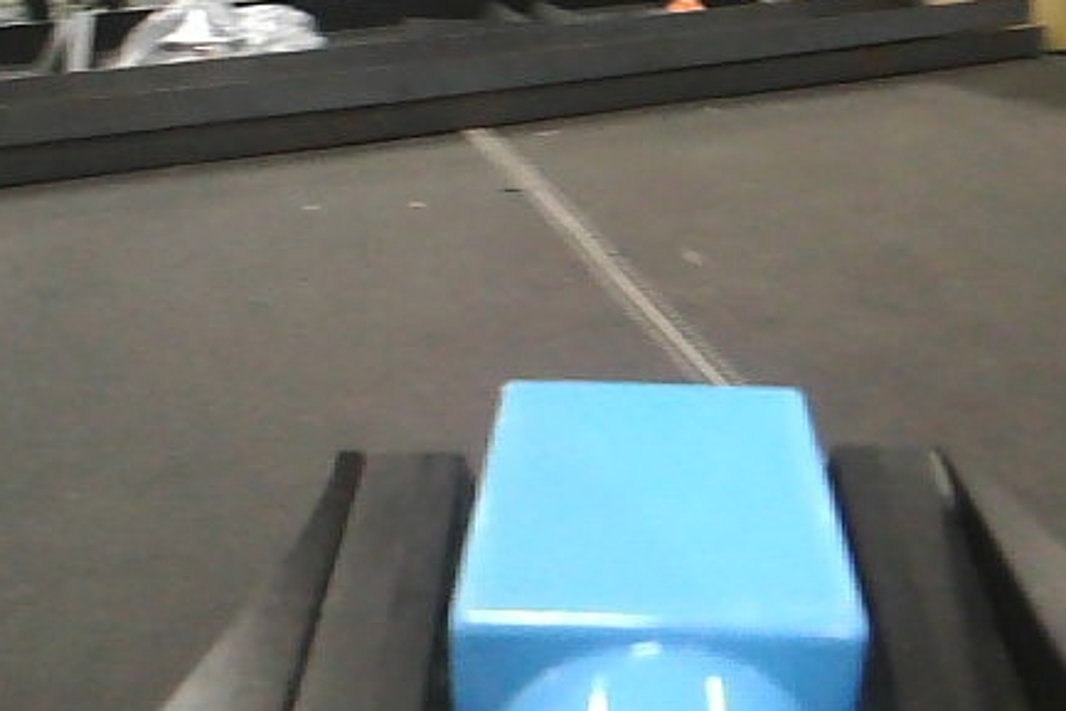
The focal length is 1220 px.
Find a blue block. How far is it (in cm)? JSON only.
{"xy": [656, 581], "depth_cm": 8.9}
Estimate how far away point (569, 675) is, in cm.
8.4
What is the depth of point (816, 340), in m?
0.850
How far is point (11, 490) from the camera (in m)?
0.685
